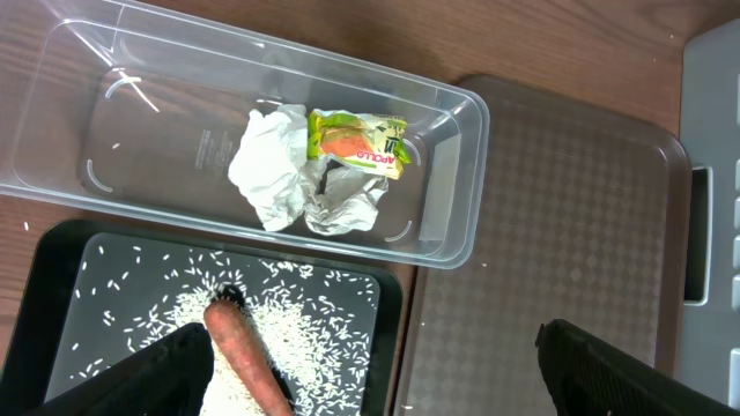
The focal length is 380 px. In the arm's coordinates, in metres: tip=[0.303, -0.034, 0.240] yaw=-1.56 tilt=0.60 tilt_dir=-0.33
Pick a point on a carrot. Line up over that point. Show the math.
Carrot: at (232, 334)
Where the gripper would land: (308, 275)
Offset right in the image ≈ -0.058 m
Offset up in the image ≈ -0.043 m
Image right, in the arm's axes = (cos(yaw), sin(yaw)) = (cos(-1.56), sin(-1.56)) = (0.011, -1.000)
Image up, in the arm's axes = (-sin(yaw), cos(yaw)) = (1.000, 0.011)
Move = offset right · image right + offset up · image up = -0.058 · (0.011, -1.000) + (-0.043) · (1.000, 0.011) = (-0.044, 0.058) m
Target = tip + move = (0.303, -0.034) + (-0.044, 0.058) = (0.259, 0.024) m
Length of the move = √((-0.044)² + 0.058²) = 0.073 m
Lined up before moving (within 0.02 m)? 0.073 ≥ 0.02, so no
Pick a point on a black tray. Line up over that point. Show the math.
Black tray: at (50, 288)
Where the gripper would land: (308, 275)
Offset right in the image ≈ -0.195 m
Offset up in the image ≈ -0.009 m
Image right, in the arm's axes = (cos(yaw), sin(yaw)) = (cos(-1.56), sin(-1.56)) = (0.011, -1.000)
Image up, in the arm's axes = (-sin(yaw), cos(yaw)) = (1.000, 0.011)
Move = offset right · image right + offset up · image up = -0.195 · (0.011, -1.000) + (-0.009) · (1.000, 0.011) = (-0.011, 0.195) m
Target = tip + move = (0.303, -0.034) + (-0.011, 0.195) = (0.292, 0.161) m
Length of the move = √((-0.011)² + 0.195²) = 0.195 m
Lined up before moving (within 0.02 m)? 0.195 ≥ 0.02, so no
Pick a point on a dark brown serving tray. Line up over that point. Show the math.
Dark brown serving tray: at (576, 260)
Where the gripper would land: (308, 275)
Offset right in the image ≈ 0.277 m
Offset up in the image ≈ 0.015 m
Image right, in the arm's axes = (cos(yaw), sin(yaw)) = (cos(-1.56), sin(-1.56)) = (0.011, -1.000)
Image up, in the arm's axes = (-sin(yaw), cos(yaw)) = (1.000, 0.011)
Move = offset right · image right + offset up · image up = 0.277 · (0.011, -1.000) + 0.015 · (1.000, 0.011) = (0.018, -0.277) m
Target = tip + move = (0.303, -0.034) + (0.018, -0.277) = (0.321, -0.311) m
Length of the move = √(0.018² + (-0.277)²) = 0.278 m
Lined up before moving (within 0.02 m)? 0.278 ≥ 0.02, so no
